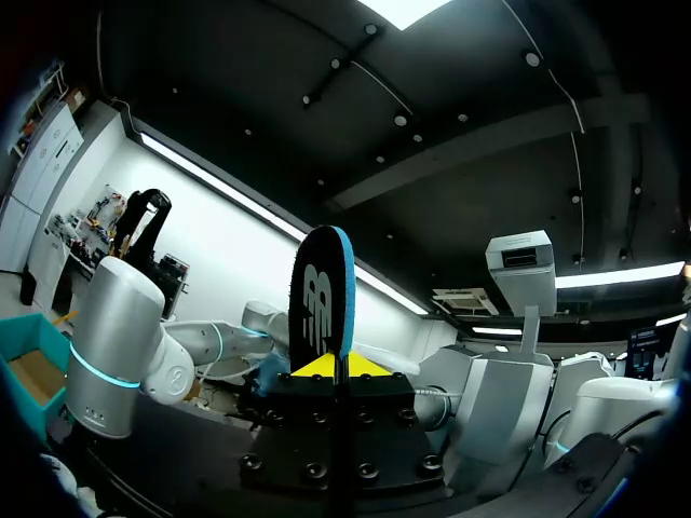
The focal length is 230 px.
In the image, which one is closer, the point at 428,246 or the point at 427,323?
the point at 428,246

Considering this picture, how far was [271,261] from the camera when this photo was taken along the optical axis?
320.6 centimetres

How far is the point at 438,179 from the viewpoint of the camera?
93.65 inches

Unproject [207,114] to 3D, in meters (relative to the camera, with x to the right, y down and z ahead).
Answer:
(-1.918, -2.117, 2.274)

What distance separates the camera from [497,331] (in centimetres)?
384.9

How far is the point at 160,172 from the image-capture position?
226.1 cm

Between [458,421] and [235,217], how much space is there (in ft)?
10.81

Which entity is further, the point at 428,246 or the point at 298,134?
the point at 428,246

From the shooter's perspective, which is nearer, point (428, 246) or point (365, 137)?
point (365, 137)

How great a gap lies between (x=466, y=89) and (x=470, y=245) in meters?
2.40

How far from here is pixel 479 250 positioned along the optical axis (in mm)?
3124

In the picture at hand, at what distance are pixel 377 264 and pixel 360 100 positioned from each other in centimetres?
261.7

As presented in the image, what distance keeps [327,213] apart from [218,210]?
1.63 m

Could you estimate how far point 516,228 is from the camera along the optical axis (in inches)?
91.84

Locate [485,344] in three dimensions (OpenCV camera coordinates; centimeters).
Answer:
(352.6, 199.4, 463.6)

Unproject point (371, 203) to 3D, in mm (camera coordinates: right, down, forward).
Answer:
(424, -920, 3321)

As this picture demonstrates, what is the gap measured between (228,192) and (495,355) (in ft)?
10.29

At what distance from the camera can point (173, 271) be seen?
2.09 m

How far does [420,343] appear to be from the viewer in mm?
4782

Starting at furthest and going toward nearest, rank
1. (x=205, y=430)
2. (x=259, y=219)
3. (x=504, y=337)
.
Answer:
(x=504, y=337), (x=259, y=219), (x=205, y=430)

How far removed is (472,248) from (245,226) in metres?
3.44

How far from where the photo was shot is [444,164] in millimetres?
1763

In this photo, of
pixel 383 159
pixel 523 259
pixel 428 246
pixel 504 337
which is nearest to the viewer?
pixel 523 259
